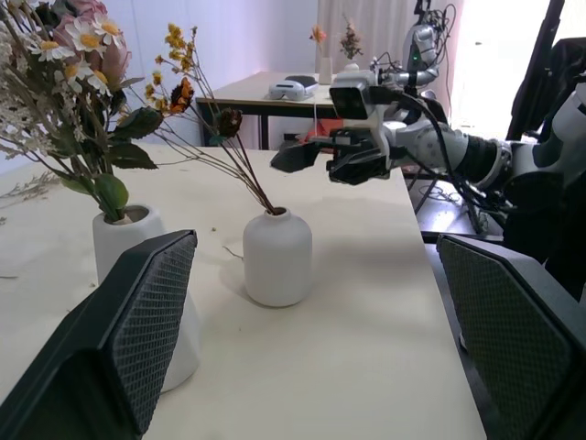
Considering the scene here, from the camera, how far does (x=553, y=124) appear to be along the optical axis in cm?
39.4

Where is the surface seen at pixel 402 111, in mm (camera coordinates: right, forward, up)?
(130, 427, 131)

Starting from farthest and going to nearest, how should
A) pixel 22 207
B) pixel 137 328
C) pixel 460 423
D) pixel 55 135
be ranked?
pixel 22 207, pixel 460 423, pixel 55 135, pixel 137 328

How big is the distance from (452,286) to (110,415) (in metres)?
0.084

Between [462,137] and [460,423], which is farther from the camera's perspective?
[462,137]

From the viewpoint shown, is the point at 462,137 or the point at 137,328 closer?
the point at 137,328

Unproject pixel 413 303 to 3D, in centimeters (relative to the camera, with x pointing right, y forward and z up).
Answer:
(13.0, 38.7, -8.8)

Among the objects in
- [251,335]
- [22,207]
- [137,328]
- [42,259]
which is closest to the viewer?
[137,328]

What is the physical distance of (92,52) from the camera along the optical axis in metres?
0.201

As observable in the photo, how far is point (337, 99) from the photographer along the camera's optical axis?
374mm

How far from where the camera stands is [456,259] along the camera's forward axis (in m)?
0.094

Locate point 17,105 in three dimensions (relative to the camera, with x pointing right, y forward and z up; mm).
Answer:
(-149, 194, 63)

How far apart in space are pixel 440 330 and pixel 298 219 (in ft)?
0.583

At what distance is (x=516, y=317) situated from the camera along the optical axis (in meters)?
0.068

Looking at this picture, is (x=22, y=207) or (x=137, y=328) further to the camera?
(x=22, y=207)

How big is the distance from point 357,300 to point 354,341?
6.0 cm

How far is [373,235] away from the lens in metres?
0.517

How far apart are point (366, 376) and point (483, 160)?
290 mm

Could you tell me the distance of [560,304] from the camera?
0.064 metres

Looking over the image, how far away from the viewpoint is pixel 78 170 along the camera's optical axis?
0.225 meters

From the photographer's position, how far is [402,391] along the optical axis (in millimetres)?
290

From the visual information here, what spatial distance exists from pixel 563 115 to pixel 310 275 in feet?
1.057

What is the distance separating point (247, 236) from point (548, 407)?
320 mm
